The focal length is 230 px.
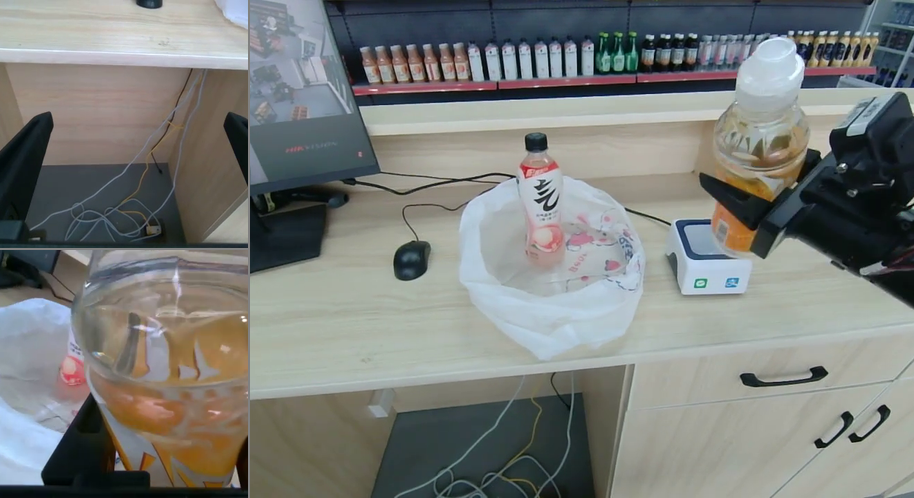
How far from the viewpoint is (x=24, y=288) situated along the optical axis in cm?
73.2

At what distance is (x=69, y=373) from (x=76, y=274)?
0.454 meters

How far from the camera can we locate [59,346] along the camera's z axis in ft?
1.339

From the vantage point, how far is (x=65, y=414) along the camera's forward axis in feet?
1.228

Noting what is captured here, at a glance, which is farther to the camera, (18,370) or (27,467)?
(18,370)

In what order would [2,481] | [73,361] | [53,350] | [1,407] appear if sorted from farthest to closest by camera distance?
[53,350] > [73,361] > [1,407] > [2,481]

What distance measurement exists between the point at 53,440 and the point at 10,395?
115 mm

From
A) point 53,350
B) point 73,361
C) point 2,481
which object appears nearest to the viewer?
point 2,481

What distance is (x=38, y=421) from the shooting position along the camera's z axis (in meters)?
0.346

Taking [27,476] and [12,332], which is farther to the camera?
[12,332]

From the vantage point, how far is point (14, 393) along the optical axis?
367 millimetres

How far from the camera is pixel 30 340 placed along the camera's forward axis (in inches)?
15.59

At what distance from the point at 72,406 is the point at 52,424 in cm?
5.1

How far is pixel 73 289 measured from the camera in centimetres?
73.3

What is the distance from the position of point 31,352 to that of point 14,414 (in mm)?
134

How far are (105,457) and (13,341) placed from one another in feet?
1.162

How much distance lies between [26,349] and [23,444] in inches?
6.97

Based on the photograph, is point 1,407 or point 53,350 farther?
point 53,350

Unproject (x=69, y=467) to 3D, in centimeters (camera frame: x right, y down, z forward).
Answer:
(-1.6, 2.8, 7.1)

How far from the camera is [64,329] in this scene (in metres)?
0.393

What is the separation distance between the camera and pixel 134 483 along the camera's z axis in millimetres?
61

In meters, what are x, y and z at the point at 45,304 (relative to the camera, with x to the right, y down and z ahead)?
(-0.120, -0.108, 0.370)

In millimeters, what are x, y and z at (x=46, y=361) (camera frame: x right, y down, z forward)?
(-134, -21, 420)
